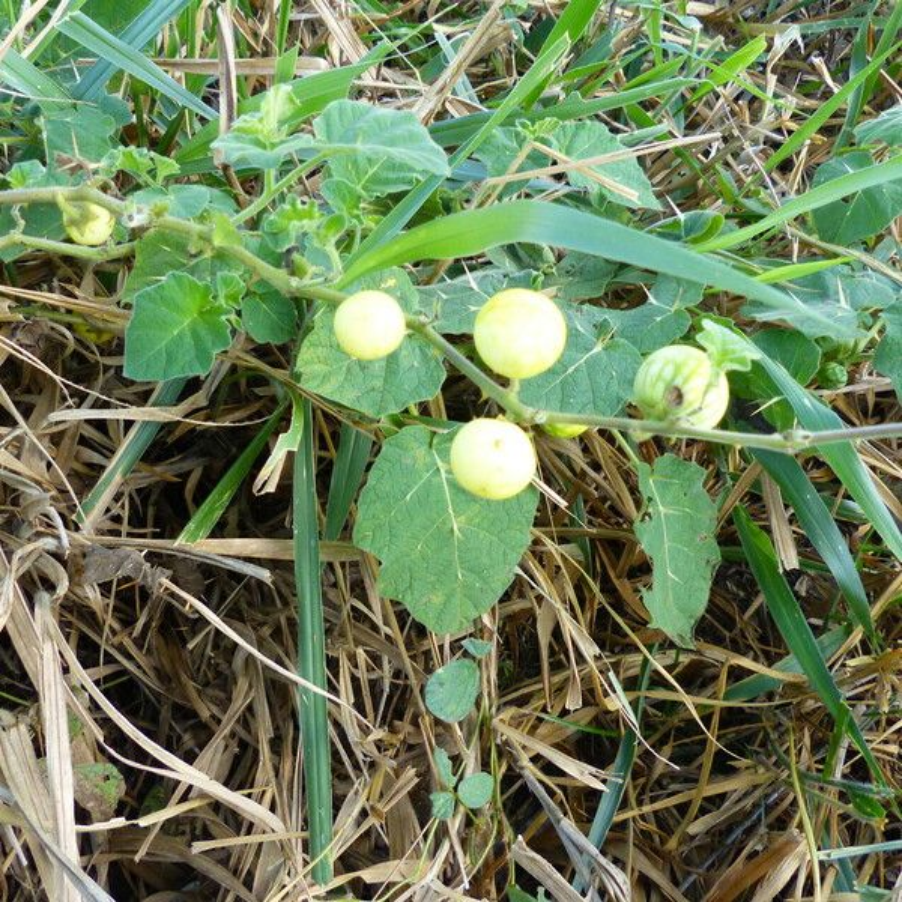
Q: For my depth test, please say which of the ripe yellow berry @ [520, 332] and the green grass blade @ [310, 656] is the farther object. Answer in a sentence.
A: Between the green grass blade @ [310, 656] and the ripe yellow berry @ [520, 332], the one that lies farther from the camera is the green grass blade.
